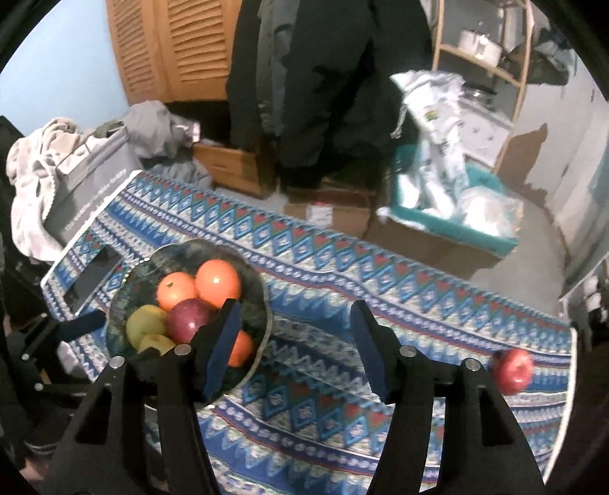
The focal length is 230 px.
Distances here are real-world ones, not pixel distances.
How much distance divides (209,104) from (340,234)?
2.812ft

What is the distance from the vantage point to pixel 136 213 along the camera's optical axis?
1.409ft

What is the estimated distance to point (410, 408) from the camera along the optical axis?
0.05 m

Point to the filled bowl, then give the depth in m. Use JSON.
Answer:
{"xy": [263, 300], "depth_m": 0.268}

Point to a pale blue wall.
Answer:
(64,57)

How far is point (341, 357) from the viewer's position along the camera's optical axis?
25.2cm

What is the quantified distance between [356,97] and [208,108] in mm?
667

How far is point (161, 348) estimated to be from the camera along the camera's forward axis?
0.20m

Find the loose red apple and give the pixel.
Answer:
(511, 370)

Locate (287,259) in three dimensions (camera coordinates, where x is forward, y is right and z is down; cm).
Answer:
(34.9, -1.0, 1.9)

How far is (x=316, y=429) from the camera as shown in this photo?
7.98 inches

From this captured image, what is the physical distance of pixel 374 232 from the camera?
1.987 ft

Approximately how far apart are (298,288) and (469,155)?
66.6cm

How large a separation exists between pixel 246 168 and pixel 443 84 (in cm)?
70.3

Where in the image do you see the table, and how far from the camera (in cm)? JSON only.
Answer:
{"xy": [380, 274], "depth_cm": 31.7}

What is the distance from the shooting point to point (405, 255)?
54.1cm

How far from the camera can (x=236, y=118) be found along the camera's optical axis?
574 mm

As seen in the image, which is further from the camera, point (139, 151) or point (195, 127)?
point (195, 127)

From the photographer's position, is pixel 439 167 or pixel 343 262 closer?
pixel 343 262

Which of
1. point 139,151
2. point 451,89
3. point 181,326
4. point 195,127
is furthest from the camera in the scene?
point 195,127

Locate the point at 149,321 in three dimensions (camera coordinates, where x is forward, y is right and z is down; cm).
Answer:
(23.6, -17.7, 9.1)
